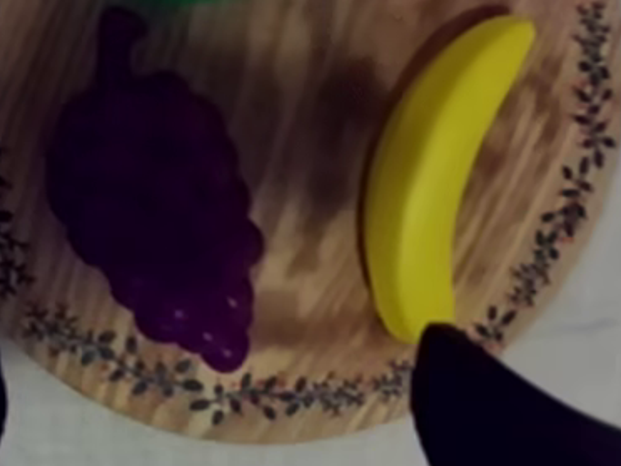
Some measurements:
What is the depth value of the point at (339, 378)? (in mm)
275 millimeters
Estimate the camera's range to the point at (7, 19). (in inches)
7.7 inches
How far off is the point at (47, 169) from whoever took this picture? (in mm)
198 millimeters
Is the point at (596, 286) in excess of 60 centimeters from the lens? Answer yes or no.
No
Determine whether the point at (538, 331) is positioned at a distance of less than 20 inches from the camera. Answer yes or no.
Yes
